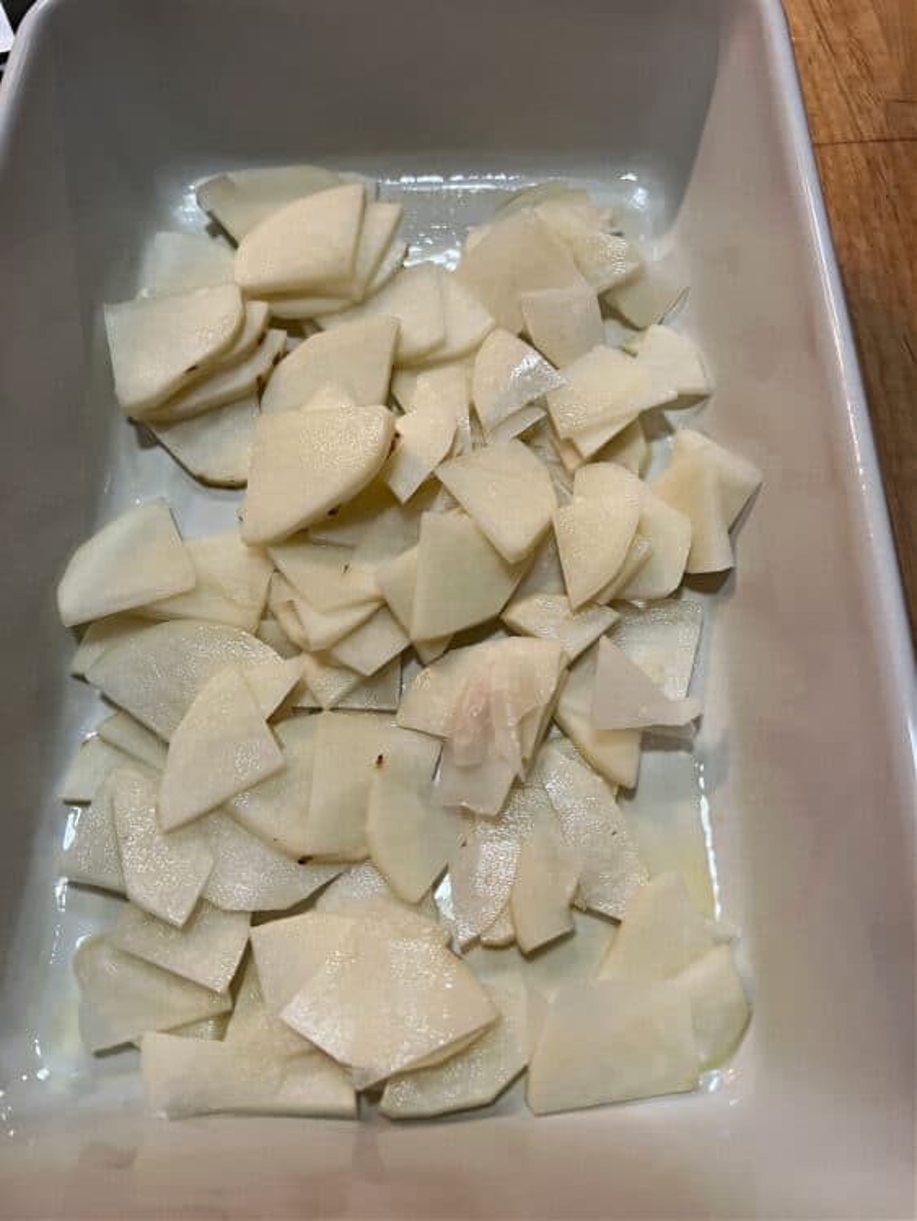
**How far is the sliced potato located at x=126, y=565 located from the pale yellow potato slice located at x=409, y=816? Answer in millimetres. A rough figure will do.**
118 millimetres

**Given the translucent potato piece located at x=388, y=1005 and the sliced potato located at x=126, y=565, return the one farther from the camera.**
the sliced potato

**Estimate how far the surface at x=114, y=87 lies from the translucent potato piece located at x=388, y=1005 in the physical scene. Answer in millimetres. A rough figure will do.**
319 millimetres

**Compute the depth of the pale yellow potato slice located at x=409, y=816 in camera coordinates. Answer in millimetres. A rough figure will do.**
425 millimetres

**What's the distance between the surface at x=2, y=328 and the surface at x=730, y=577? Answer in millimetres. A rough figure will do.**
236 millimetres

